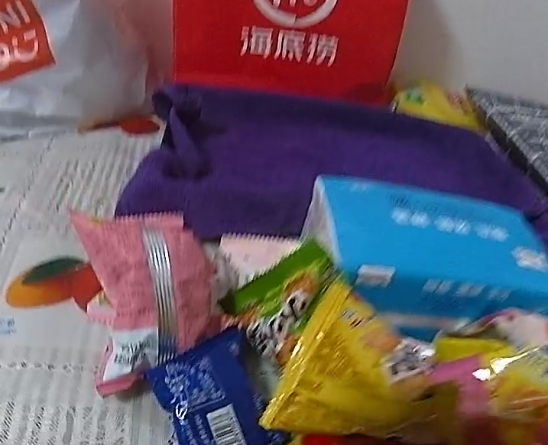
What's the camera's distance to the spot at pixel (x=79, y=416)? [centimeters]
19.4 cm

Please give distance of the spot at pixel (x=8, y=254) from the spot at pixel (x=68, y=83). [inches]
7.7 in

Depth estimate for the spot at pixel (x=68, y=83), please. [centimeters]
39.9 cm

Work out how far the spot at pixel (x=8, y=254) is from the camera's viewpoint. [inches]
10.9 in

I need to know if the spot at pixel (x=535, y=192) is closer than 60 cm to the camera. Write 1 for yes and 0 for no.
1

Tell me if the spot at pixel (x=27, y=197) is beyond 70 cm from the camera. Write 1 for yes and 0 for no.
0

